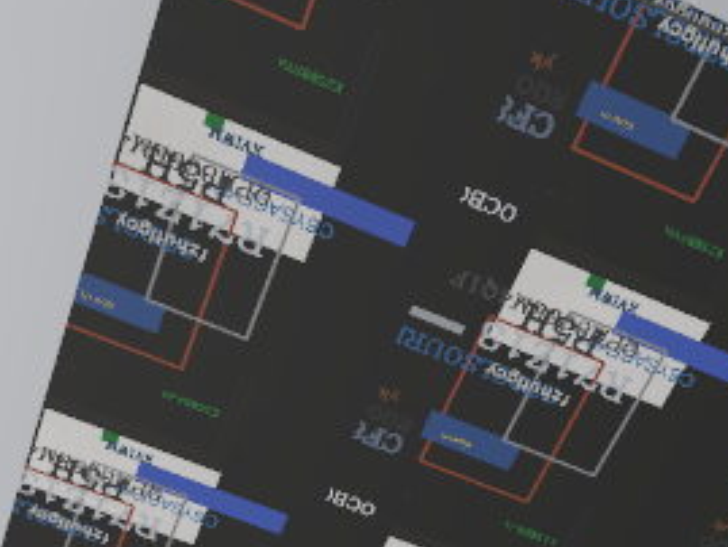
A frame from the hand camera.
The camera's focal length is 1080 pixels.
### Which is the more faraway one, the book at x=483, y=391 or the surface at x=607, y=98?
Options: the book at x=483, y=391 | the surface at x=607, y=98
the book at x=483, y=391

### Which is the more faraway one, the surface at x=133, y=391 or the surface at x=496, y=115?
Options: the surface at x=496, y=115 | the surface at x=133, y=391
the surface at x=133, y=391

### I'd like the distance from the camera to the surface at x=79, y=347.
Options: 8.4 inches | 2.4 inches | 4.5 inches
8.4 inches

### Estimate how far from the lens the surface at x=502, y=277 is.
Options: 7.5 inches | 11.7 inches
7.5 inches

